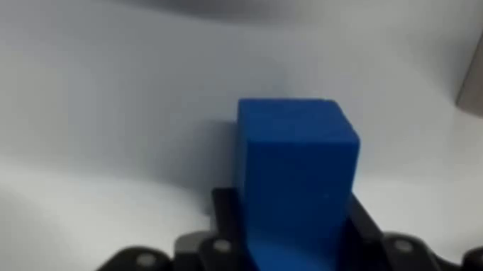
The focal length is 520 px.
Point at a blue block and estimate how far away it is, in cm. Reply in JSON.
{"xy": [299, 182], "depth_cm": 14.4}
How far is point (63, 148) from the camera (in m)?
0.180
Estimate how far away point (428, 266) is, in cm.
11.9
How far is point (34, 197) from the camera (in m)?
0.184
